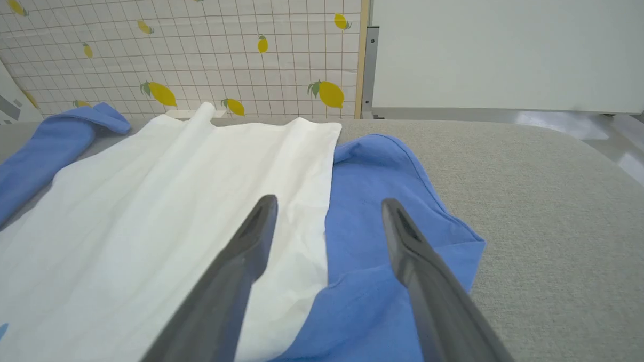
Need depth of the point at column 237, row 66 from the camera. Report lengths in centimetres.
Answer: 83.4 centimetres
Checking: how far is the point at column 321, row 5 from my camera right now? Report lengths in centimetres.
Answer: 71.0 centimetres
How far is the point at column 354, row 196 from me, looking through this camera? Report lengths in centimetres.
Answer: 24.9 centimetres
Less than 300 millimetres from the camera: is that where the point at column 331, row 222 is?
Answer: yes
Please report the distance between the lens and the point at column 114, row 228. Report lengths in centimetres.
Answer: 20.9 centimetres
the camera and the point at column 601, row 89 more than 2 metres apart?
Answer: no
